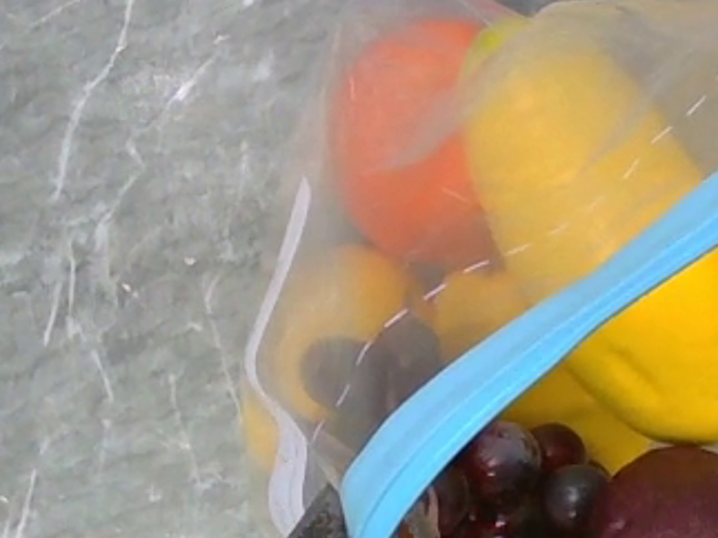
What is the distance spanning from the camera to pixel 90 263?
376 mm

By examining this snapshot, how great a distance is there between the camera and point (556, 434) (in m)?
0.243

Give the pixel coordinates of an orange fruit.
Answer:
[399, 136]

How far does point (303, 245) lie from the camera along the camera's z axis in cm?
36.1

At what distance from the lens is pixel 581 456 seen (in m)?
0.241

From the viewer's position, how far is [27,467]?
1.229 ft

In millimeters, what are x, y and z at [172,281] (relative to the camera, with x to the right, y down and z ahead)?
(-70, 6, 371)

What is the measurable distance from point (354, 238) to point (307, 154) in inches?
1.81

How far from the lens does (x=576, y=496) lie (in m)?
0.229

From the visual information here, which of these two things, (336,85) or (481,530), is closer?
(481,530)

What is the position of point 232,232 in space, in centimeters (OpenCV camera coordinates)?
(-4.7, -1.3, 36.9)

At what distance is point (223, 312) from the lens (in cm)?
36.7

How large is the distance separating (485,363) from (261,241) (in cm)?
26.0

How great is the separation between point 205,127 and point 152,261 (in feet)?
0.178

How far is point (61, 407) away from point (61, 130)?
10.7 centimetres

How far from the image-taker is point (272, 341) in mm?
362
